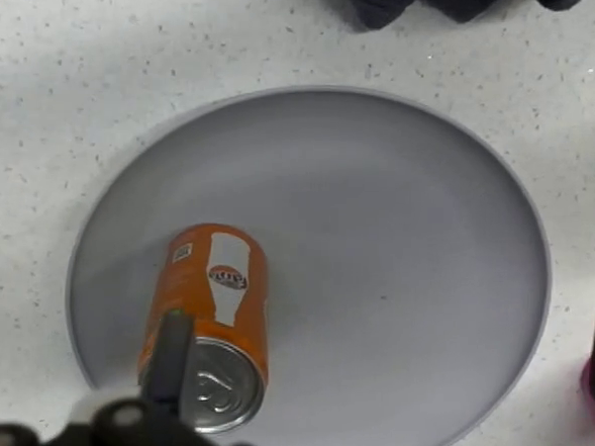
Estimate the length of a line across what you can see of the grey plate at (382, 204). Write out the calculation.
Physical size ≈ 25.8 cm
Edge pixels: (113, 181), (524, 366)
Apparent size = √((524 − 113)² + (366 − 181)²) = 451 px
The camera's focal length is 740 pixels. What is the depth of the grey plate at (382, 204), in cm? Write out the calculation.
Distance = focal length × physical size ÷ apparent size = 740 × 25.8 ÷ 451 = 42.3 cm
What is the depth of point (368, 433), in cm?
46.7
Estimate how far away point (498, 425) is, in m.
0.47
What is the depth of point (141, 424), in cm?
11.0
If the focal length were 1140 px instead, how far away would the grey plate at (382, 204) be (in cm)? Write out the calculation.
Distance = focal length × physical size ÷ apparent size = 1140 × 25.8 ÷ 451 = 65.2 cm
